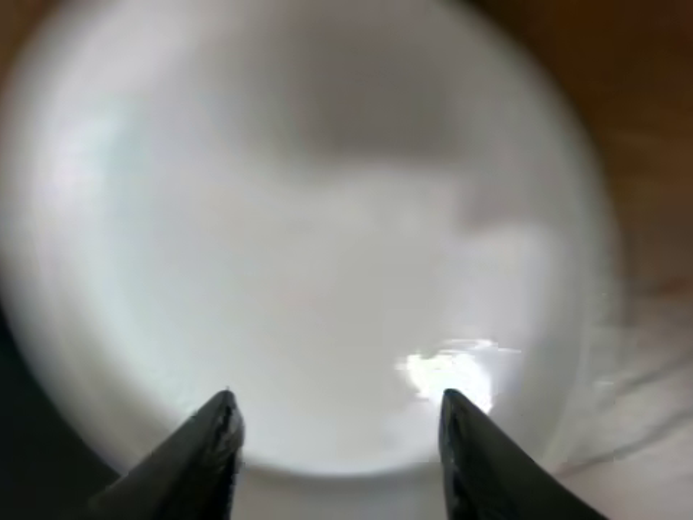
Please determine how far apart the point at (406, 150) and the point at (347, 252) are. (Unit: mm) No need to be exact. 36
Depth reading at the point at (42, 305)? (Unit: mm) No need to be exact. 197
depth from camera for the point at (88, 369)
(Unit: mm) No need to be exact. 201
From the camera, how far is the point at (347, 252)? (Unit: mm) No need to be exact. 150
Is the point at (266, 435) more remote from the camera than the point at (406, 150)? Write 1 for yes and 0 for no. 1
Figure out whether the point at (334, 254) or the point at (354, 23) is nearer the camera. point at (354, 23)
